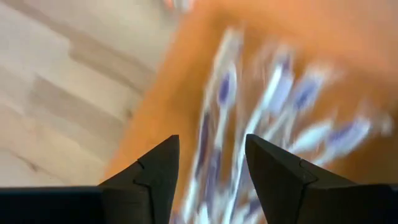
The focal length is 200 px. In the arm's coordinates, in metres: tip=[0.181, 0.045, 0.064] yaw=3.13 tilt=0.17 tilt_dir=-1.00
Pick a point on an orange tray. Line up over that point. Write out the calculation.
Orange tray: at (292, 37)
Spot straight below the gripper: (218, 113)
Error right in the image ≈ 0.059 m
Error up in the image ≈ 0.065 m
Image right, in the arm's axes = (cos(yaw), sin(yaw)) = (cos(3.13), sin(3.13)) = (-1.000, 0.012)
Image up, in the arm's axes = (-sin(yaw), cos(yaw)) = (-0.012, -1.000)
Move = error right × image right + error up × image up = 0.059 × (-1.000, 0.012) + 0.065 × (-0.012, -1.000) = (-0.060, -0.064) m
Goal = tip + move = (0.181, 0.045) + (-0.060, -0.064) = (0.121, -0.019) m
Length of the move = √((-0.060)² + (-0.064)²) = 0.088 m
Lined up before moving (within 0.02 m)? 0.088 ≥ 0.02, so no
